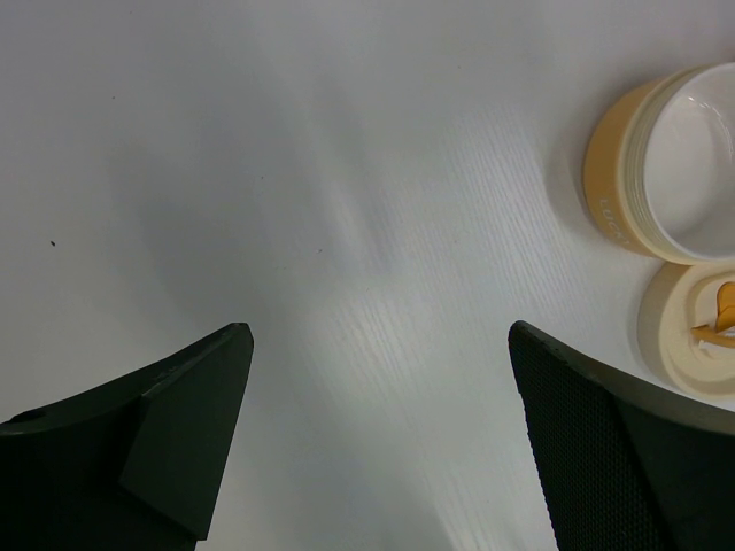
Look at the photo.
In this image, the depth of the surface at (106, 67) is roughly 239 mm.
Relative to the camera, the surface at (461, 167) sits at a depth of 278 mm.
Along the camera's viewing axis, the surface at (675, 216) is 294 mm out.
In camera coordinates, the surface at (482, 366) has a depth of 303 mm.
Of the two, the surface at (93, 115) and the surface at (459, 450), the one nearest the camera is the surface at (93, 115).
